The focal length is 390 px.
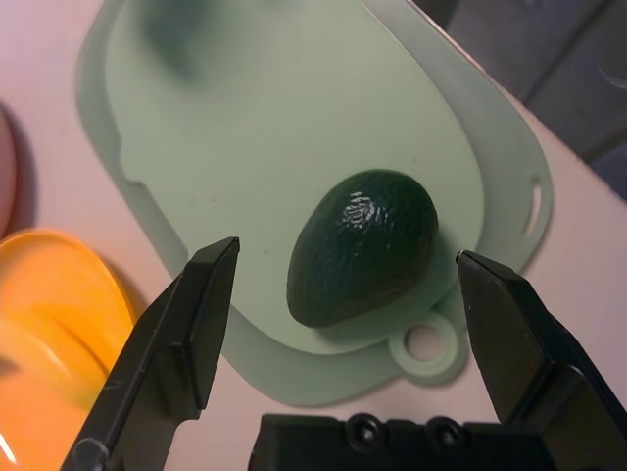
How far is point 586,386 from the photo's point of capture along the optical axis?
2.85 inches

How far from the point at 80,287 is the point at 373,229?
250 millimetres

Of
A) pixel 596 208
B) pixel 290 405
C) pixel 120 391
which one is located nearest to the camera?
pixel 120 391

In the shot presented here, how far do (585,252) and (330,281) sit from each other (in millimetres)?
124

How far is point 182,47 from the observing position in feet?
0.897

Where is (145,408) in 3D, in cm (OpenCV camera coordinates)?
(-3.1, 3.2, 7.1)

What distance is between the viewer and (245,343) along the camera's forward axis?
0.253m

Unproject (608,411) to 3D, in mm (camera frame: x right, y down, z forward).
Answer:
(52, 31, 68)

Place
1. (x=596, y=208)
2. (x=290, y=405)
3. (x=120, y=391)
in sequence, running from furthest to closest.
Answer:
(x=290, y=405), (x=596, y=208), (x=120, y=391)

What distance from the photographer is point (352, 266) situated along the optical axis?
0.519 ft

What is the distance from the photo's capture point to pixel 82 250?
28.9 cm

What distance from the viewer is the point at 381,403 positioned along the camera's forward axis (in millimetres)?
221

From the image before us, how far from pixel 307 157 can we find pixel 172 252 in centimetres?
11.9

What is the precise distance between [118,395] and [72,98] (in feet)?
1.089

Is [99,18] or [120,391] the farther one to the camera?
[99,18]

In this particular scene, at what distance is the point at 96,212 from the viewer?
0.996 ft

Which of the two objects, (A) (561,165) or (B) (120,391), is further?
(A) (561,165)

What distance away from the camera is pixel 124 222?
0.959 feet

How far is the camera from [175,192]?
0.897ft

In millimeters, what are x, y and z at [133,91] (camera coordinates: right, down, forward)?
(-136, -110, 291)

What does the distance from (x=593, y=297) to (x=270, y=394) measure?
0.186m

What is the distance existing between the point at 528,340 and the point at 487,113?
0.147 meters

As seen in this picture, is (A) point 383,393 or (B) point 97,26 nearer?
(A) point 383,393
